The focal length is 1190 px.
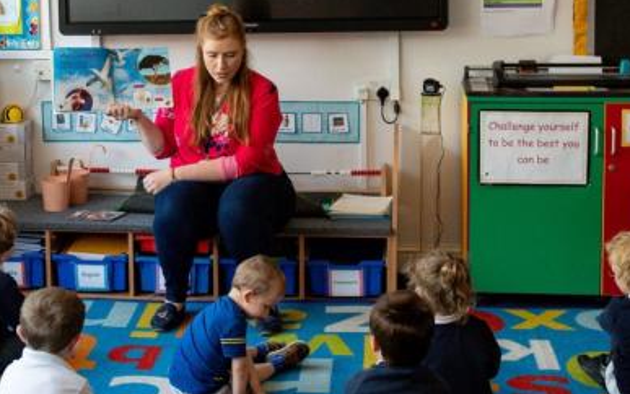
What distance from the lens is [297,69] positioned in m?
5.05

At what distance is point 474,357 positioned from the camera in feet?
11.7

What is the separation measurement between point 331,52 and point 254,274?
68.1 inches

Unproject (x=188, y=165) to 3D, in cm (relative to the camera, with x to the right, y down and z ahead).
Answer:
(-48, -12, 452)

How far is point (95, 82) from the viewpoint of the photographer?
16.7 ft

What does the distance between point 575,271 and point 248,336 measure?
1.30 m

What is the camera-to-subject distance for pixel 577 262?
4719 millimetres

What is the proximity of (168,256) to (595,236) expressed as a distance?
163 cm

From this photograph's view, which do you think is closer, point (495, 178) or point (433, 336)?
point (433, 336)

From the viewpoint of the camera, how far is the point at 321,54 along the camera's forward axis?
16.5 feet

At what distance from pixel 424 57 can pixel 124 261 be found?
150 centimetres

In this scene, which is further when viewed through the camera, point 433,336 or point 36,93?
point 36,93

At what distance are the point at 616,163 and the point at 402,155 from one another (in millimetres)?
893

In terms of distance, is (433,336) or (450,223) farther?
(450,223)

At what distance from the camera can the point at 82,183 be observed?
16.5 feet

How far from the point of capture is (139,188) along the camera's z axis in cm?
512

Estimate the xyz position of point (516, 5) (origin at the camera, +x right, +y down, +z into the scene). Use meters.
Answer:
(0.82, -0.79, 4.92)

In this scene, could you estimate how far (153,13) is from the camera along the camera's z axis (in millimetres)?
4952

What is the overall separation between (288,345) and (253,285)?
0.66 m

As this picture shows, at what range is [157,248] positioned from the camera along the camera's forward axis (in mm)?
4513

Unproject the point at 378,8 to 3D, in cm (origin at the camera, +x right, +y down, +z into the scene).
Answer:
(26, -77, 488)
